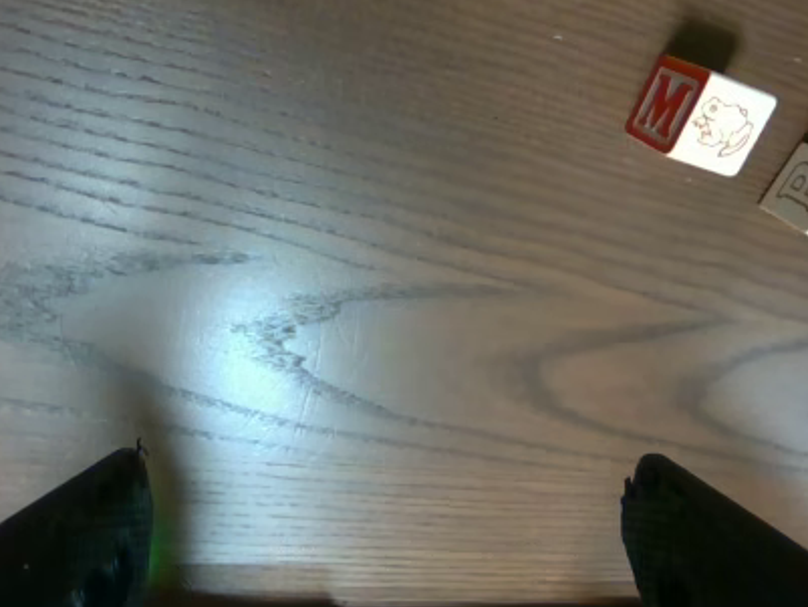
Question: Can you tell whether the block @ x=700, y=115 is broader than 13 millimeters?
a: Yes b: No
Answer: a

Question: Work out how far the block @ x=700, y=115 is from the camera's viewpoint.
a: 213 millimeters b: 436 millimeters
Answer: a

Question: How long would the block @ x=700, y=115 be if I held it up to a ruler?
a: 41 millimeters b: 71 millimeters
Answer: a

